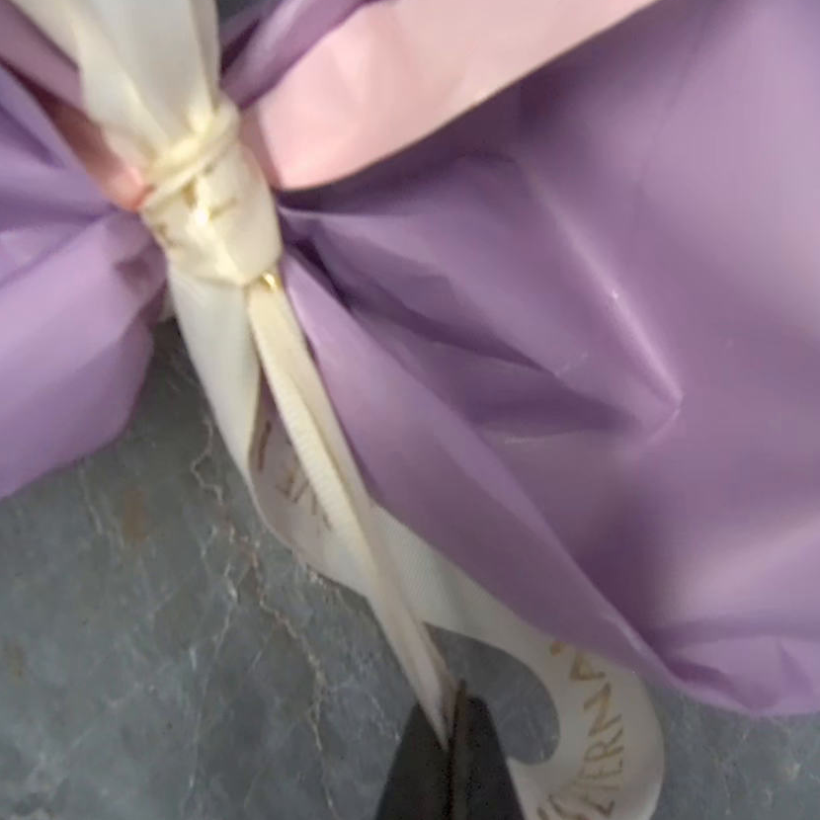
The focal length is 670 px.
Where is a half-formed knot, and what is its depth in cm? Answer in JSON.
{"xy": [206, 209], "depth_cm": 7.7}
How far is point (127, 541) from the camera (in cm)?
12.8
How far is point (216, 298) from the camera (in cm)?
8.3
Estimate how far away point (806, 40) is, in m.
0.099
